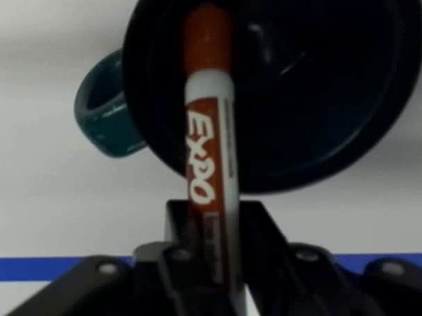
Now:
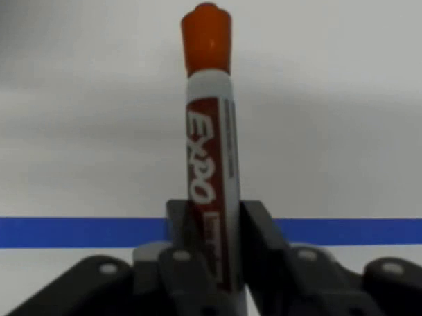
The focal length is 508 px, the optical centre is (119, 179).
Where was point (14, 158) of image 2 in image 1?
[337, 214]
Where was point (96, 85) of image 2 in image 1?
out of view
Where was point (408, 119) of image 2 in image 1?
out of view
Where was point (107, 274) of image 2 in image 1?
on the gripper
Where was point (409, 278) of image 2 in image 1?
on the gripper
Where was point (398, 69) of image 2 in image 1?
out of view
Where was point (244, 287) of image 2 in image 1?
on the gripper
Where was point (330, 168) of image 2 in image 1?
out of view
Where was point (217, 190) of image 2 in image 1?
moved
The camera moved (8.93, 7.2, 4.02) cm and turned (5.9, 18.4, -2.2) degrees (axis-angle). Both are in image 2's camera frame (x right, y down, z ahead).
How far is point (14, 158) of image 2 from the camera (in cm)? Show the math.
Same point in image 1: (337, 214)
Lens distortion: small
Without the rotation = (337, 214) rotated by (-5.9, -18.4, 2.2) degrees = (161, 268)
Shift in x = 161 - 14 = 147 px
Pixels from centre = 161 - 119 = 42 px
Depth = (focal length × move right - pixels from centre × move ahead) / shift = (508 × 8.93 - 42 × 4.02) / 147 = (4536.44 - 168.84) / 147 = 4367.6 / 147 = 29.7 cm
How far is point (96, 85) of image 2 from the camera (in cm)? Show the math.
Same point in image 1: out of view, so can't triangulate
Depth by eye ≈ 28.9 cm
